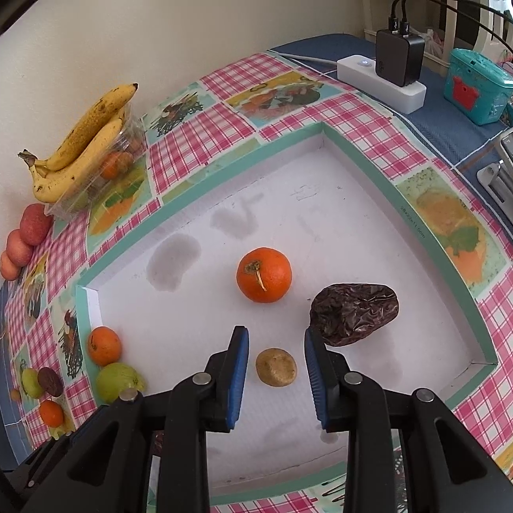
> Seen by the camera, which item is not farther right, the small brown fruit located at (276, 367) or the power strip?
The small brown fruit
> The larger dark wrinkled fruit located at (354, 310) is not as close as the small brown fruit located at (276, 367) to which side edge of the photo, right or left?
Left
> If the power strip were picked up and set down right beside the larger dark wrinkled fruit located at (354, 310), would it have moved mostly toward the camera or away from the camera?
Toward the camera
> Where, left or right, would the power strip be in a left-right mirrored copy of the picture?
Left
